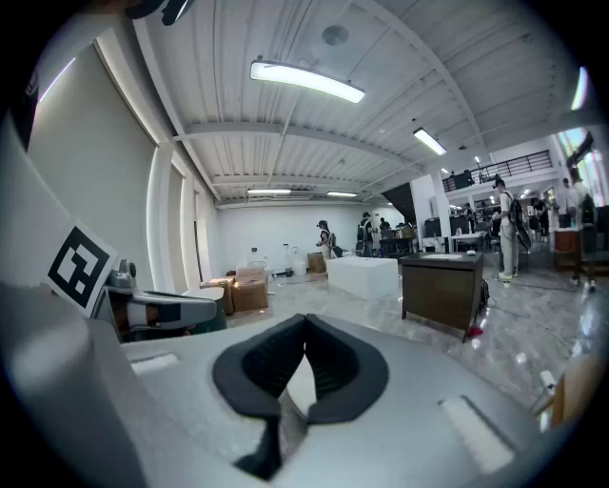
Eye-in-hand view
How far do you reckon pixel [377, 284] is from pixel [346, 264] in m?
Around 0.65 meters.
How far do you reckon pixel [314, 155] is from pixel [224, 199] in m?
Around 3.05 meters.
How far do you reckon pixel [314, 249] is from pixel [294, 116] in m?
Around 3.90 meters.
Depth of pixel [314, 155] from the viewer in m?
Around 2.71 meters.
